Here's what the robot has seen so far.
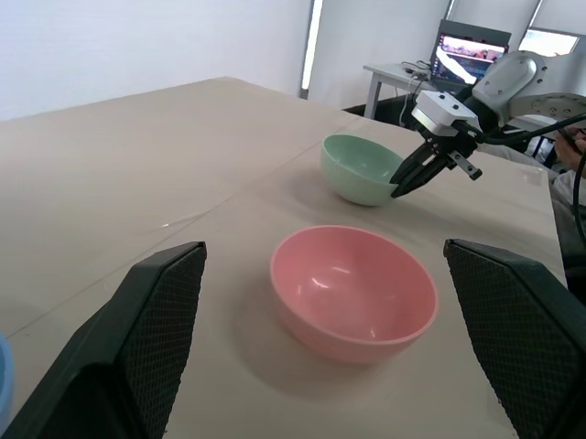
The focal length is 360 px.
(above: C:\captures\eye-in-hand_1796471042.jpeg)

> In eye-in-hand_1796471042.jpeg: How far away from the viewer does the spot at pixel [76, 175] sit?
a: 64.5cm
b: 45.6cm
b: 45.6cm
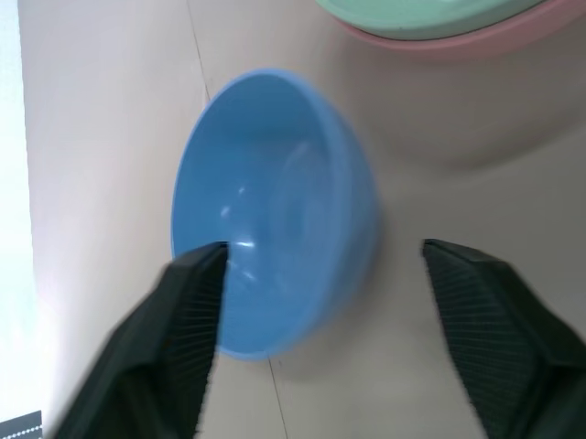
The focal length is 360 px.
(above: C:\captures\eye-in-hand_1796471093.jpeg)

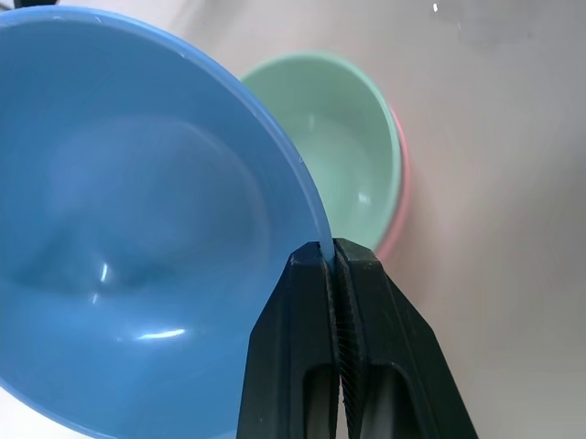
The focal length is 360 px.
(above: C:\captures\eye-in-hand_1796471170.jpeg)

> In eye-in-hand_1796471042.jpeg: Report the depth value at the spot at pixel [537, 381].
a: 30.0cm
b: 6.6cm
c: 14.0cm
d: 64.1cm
b: 6.6cm
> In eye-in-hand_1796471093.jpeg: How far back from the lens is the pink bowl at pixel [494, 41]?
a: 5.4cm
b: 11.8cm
b: 11.8cm
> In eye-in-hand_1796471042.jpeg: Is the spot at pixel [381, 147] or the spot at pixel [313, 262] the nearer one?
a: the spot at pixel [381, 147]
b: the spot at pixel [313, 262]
b: the spot at pixel [313, 262]
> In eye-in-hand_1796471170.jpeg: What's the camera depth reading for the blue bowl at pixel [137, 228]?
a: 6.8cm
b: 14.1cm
b: 14.1cm
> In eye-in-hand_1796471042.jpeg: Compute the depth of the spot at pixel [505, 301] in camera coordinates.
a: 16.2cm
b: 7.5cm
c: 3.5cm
b: 7.5cm
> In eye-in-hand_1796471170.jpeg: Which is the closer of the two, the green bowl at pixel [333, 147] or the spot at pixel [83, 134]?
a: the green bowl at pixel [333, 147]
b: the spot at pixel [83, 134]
b: the spot at pixel [83, 134]
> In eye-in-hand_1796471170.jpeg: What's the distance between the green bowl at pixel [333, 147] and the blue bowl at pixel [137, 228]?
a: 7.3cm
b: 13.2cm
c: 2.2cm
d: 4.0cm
b: 13.2cm
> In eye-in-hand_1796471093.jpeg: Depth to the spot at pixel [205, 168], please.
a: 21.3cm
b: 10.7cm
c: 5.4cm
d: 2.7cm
a: 21.3cm
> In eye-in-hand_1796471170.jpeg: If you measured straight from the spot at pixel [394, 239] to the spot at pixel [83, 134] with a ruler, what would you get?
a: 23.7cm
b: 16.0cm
b: 16.0cm
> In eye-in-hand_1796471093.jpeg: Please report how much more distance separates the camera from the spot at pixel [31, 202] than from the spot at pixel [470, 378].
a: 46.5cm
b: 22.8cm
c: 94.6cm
a: 46.5cm
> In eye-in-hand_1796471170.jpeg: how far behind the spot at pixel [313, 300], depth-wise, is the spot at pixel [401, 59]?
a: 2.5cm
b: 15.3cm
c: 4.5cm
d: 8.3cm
b: 15.3cm
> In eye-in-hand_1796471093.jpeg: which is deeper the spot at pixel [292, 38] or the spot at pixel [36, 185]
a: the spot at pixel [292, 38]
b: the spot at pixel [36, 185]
b: the spot at pixel [36, 185]
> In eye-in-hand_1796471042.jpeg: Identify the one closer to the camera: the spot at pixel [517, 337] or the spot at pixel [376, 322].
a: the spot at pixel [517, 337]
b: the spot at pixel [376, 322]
a: the spot at pixel [517, 337]
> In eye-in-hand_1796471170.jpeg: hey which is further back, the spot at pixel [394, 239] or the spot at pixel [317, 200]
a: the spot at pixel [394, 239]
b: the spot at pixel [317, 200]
a: the spot at pixel [394, 239]
